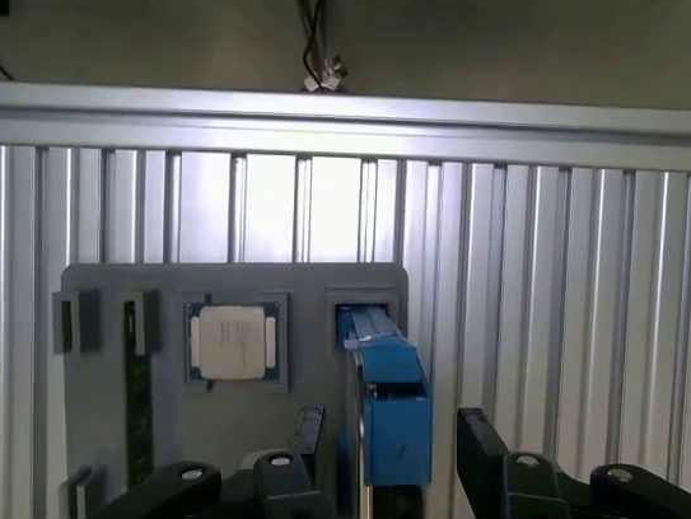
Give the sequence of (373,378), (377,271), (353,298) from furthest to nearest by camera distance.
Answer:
(377,271), (353,298), (373,378)

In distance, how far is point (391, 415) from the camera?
14.5cm

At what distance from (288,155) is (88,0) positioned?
111.0cm

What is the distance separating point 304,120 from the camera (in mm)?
303

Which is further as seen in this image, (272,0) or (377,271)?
(272,0)

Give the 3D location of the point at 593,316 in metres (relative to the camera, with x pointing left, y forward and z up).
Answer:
(-0.153, 0.304, -0.035)

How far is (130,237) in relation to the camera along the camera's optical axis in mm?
303

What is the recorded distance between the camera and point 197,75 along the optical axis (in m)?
1.13

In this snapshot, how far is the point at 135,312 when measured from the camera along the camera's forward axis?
0.915 feet

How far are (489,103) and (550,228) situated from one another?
84 mm

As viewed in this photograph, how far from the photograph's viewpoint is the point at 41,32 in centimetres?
112.6

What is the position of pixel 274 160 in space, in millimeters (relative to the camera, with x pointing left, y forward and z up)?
(43, 303, 59)

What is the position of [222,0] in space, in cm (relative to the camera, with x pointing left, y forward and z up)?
(27.6, 112.5, 57.9)

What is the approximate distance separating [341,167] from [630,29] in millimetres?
1152

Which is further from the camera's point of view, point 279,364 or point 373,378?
point 279,364

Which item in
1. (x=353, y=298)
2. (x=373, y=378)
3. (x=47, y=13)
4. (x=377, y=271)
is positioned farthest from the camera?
(x=47, y=13)

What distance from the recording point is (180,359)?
0.30 meters

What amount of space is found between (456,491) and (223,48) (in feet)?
3.55

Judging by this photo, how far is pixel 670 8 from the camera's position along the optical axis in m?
1.13

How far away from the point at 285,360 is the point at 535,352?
15.2 centimetres

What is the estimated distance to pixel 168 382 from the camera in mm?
297

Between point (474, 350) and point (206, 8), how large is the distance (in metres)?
1.10

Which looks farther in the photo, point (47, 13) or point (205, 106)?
point (47, 13)
